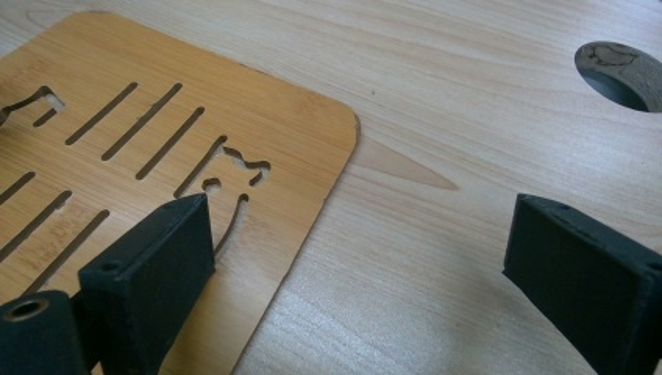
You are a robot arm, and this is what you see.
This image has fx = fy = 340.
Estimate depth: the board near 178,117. 12.6cm, roughly.
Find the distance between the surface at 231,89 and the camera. Somewhere near 13.5cm.
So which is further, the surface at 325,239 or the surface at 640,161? It's the surface at 640,161.
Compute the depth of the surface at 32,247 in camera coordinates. Roughly 9.7cm.
